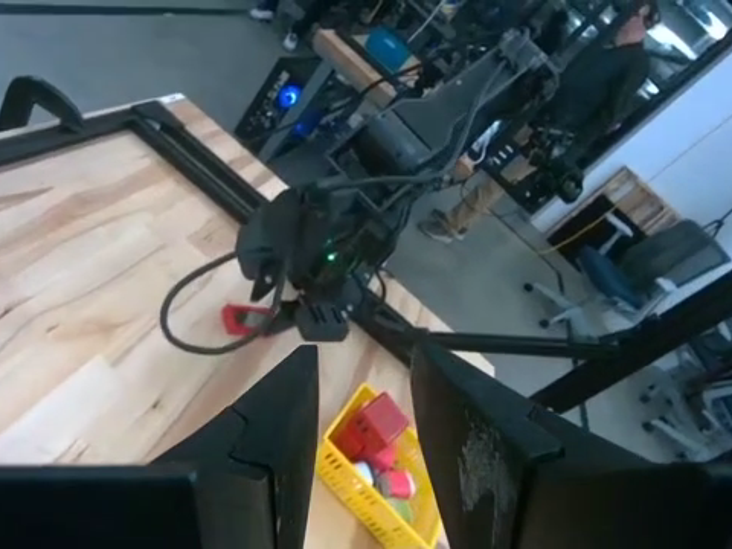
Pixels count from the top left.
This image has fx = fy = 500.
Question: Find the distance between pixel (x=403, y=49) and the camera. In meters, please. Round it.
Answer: Approx. 2.3 meters

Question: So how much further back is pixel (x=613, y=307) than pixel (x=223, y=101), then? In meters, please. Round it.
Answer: Approx. 0.8 meters

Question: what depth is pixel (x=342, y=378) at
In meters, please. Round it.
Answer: Approx. 0.7 meters

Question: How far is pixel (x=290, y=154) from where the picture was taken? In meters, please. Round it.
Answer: Approx. 2.6 meters

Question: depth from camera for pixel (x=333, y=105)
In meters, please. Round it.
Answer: Approx. 2.7 meters

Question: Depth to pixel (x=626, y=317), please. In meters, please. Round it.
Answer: Approx. 3.7 meters

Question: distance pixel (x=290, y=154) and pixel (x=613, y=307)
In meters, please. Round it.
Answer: Approx. 2.6 meters

